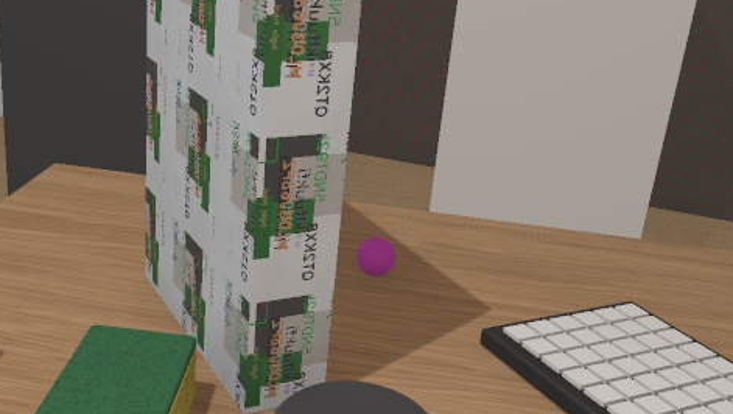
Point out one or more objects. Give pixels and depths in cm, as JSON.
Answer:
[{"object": "sponge", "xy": [115, 411], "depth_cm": 43.0}, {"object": "ball", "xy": [375, 256], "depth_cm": 68.0}]

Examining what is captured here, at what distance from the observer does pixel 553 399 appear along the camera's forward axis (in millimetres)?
555

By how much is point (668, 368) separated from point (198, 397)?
0.289 metres

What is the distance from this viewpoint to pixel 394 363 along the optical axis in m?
0.580

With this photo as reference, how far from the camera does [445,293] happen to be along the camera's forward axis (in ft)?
2.238

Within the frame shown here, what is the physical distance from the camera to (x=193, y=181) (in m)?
0.541

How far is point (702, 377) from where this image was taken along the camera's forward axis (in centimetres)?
57.2

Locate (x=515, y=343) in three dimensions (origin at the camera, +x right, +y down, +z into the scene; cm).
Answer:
(9.5, 8.7, 59.3)

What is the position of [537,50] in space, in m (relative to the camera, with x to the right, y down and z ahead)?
(0.370, -0.341, 2.049)

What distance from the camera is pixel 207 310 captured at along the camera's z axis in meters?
0.543

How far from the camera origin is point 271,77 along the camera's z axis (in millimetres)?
441

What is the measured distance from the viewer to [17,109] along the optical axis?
2011 mm
